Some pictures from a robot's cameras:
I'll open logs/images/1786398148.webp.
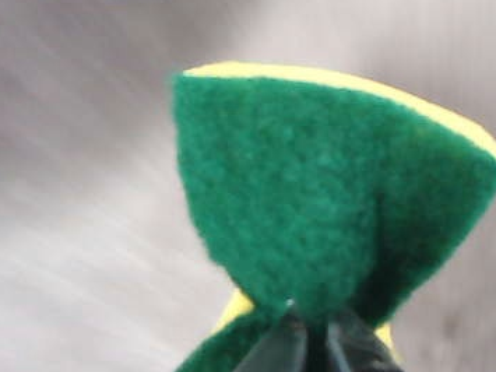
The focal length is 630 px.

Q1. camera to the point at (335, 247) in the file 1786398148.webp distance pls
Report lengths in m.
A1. 0.134 m

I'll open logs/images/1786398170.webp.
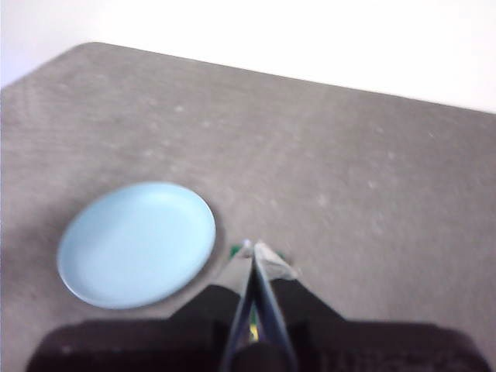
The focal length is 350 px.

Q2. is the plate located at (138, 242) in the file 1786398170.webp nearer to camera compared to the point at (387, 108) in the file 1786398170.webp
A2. Yes

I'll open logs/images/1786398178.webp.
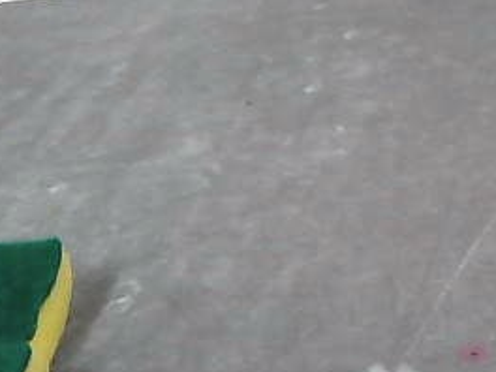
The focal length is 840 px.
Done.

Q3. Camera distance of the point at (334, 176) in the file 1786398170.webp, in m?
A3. 0.567 m

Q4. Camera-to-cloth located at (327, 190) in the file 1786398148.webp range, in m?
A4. 0.135 m

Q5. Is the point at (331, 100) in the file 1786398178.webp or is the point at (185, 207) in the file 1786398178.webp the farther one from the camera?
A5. The point at (331, 100) in the file 1786398178.webp

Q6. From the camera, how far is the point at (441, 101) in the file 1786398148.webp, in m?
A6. 0.213 m

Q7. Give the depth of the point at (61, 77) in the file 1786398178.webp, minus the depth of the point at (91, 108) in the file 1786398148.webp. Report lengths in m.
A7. 0.411 m

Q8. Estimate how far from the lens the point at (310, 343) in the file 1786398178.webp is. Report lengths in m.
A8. 0.325 m

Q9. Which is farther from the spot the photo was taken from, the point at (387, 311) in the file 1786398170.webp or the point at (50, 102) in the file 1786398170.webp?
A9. The point at (50, 102) in the file 1786398170.webp

